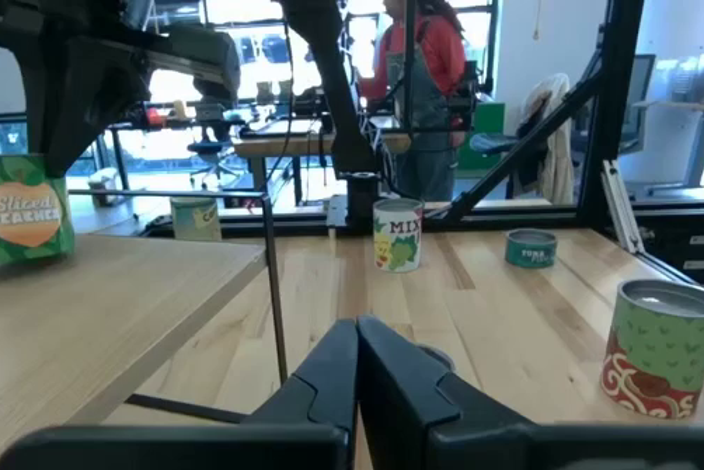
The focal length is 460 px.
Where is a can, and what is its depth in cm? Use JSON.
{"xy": [669, 313], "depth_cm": 30.4}
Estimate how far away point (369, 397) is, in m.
0.088
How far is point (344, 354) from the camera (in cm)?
8.2
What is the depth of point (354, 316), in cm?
49.8
